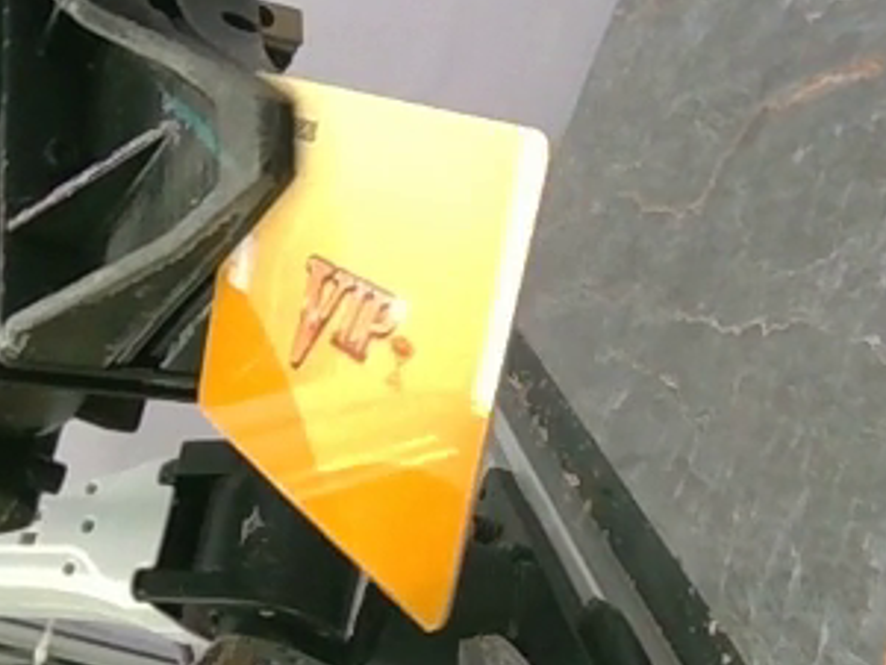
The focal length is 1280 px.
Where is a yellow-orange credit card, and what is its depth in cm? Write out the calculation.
Pixel: (363, 304)
Opposite edges: (317, 525), (408, 105)
Span in the image = sqrt((408 - 317)**2 + (525 - 105)**2) = 430 px
Actual span ~ 5.2 cm
Depth = focal length * actual span / span in the image = 1280 * 5.2 / 430 = 15.5 cm
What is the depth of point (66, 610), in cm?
52.4
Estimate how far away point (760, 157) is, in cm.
44.8
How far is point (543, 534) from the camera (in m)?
0.55
